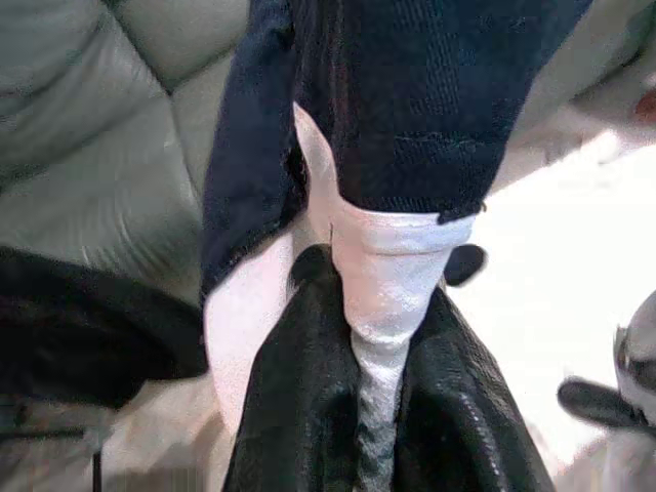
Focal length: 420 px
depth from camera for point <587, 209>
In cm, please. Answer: Approx. 90 cm
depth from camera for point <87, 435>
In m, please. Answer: Approx. 1.00 m
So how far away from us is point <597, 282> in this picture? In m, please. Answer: Approx. 0.82 m
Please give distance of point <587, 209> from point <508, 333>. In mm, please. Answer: Approx. 335 mm
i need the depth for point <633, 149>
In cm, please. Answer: Approx. 94 cm
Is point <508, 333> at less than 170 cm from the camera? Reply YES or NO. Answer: YES
